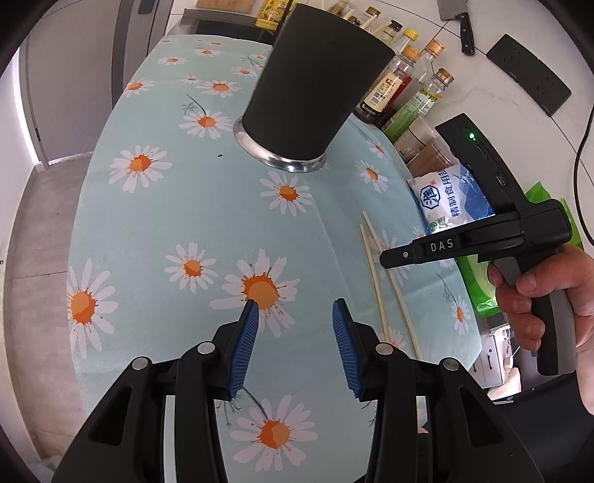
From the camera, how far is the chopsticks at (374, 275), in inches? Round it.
About 9 in.
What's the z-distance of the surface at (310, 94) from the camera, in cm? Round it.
About 17 cm.
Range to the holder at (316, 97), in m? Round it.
About 0.17 m.
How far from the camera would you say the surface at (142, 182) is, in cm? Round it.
About 16 cm.
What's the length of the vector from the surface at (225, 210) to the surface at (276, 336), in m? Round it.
About 0.11 m.
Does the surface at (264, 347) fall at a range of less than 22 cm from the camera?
Yep.
